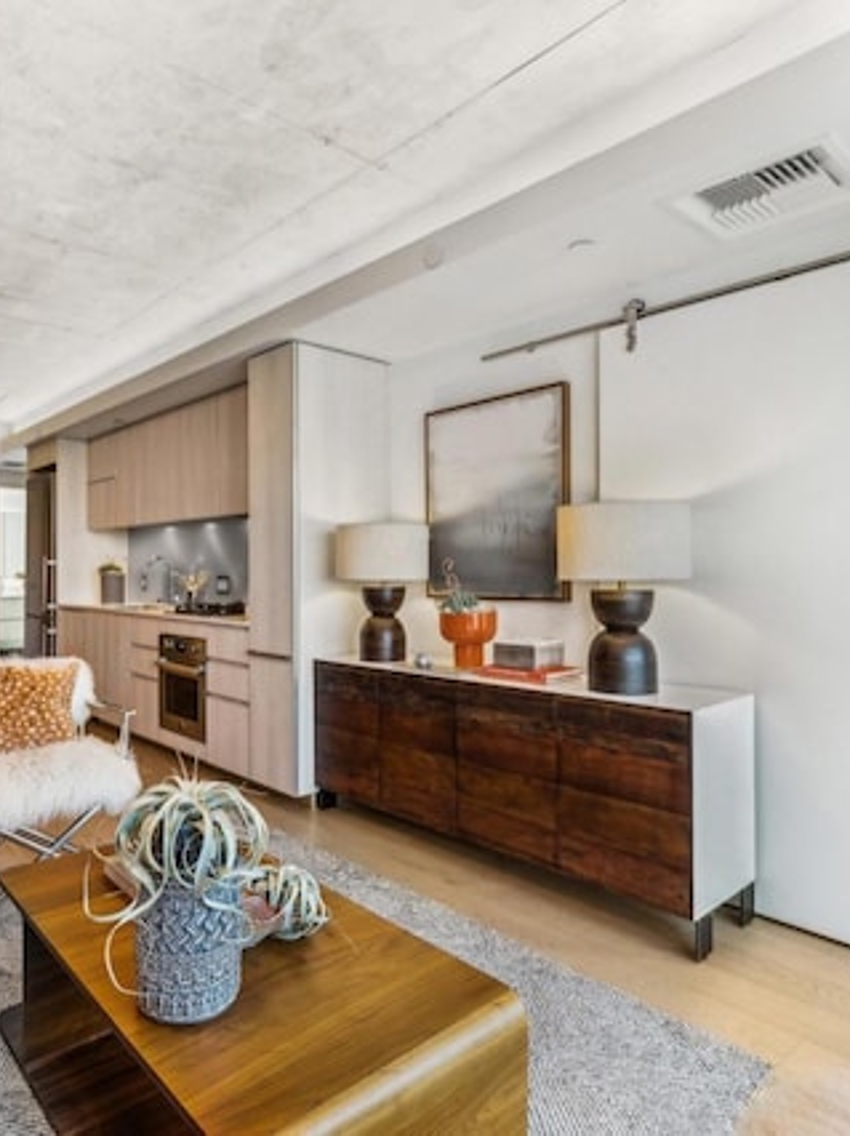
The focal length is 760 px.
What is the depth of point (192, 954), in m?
1.331
